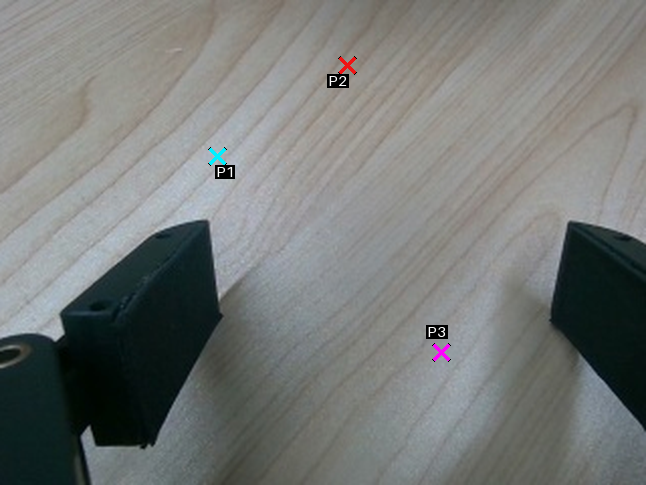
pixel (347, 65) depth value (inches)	5
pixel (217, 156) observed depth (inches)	5
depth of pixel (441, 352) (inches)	4
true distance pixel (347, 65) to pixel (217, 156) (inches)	2
